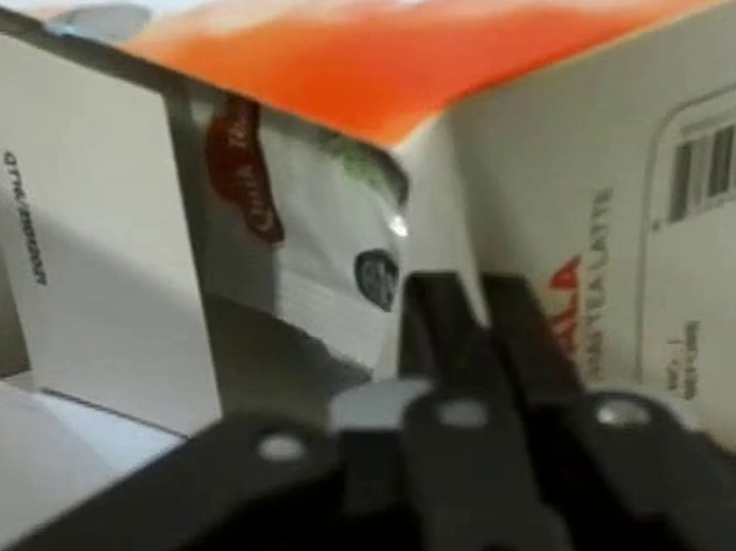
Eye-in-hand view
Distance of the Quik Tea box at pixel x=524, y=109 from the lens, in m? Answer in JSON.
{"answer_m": 0.17}
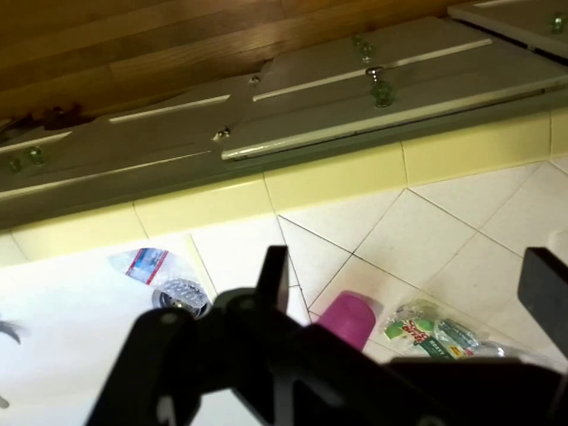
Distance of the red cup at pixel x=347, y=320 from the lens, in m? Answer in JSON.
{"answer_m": 0.52}
